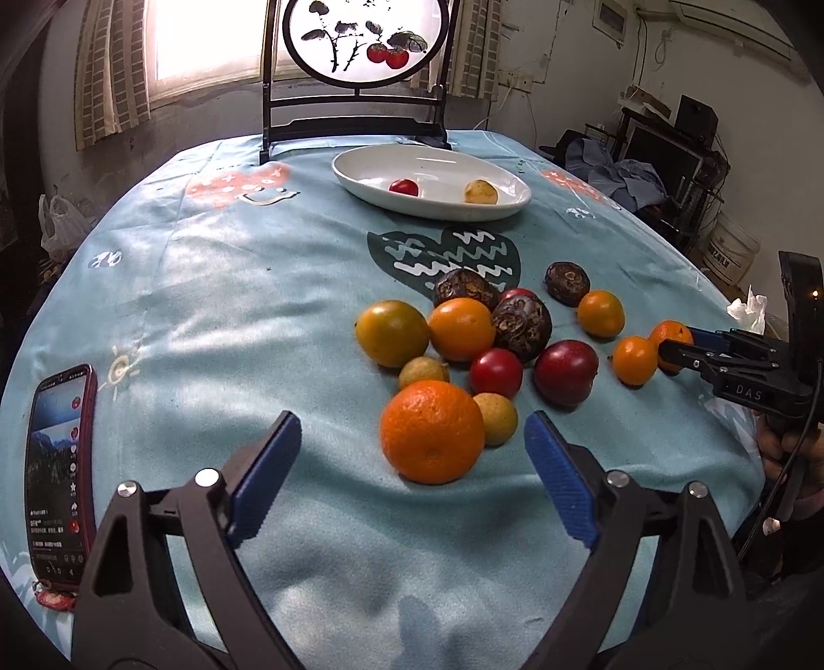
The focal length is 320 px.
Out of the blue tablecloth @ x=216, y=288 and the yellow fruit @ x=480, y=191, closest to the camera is the blue tablecloth.
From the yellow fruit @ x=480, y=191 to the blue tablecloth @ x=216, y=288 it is 28.2 centimetres.
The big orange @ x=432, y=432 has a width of 4.5 centimetres.
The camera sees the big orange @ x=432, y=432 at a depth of 11.8 centimetres.
